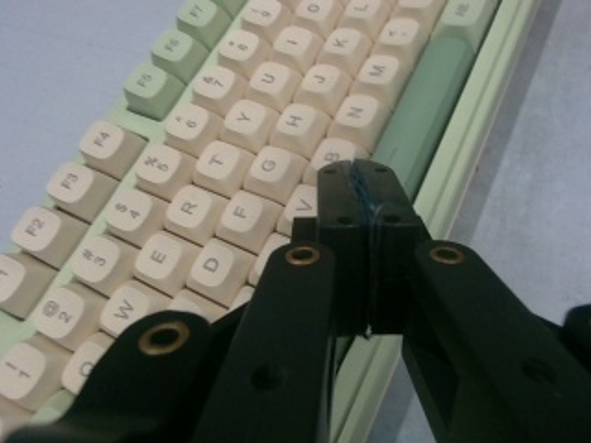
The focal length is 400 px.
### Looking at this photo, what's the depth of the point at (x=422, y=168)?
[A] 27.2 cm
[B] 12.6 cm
B

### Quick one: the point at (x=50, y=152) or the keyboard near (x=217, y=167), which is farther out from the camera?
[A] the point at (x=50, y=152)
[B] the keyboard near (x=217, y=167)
A

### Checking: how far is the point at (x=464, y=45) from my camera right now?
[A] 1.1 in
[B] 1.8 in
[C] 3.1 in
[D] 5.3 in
D

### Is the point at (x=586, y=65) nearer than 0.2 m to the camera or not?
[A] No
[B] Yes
B

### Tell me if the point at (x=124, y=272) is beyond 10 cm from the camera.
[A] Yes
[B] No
A

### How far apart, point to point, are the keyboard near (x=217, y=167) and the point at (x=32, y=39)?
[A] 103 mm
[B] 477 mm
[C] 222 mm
C

